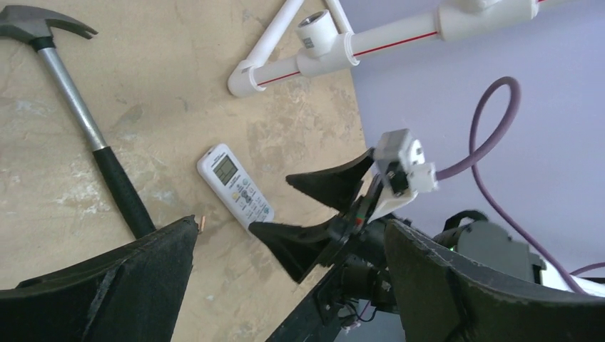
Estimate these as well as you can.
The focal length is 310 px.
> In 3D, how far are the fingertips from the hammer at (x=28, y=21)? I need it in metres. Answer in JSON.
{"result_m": 0.260}
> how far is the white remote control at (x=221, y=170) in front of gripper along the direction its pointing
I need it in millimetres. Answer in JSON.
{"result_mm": 165}
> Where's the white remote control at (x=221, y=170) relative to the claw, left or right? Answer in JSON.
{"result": "left"}
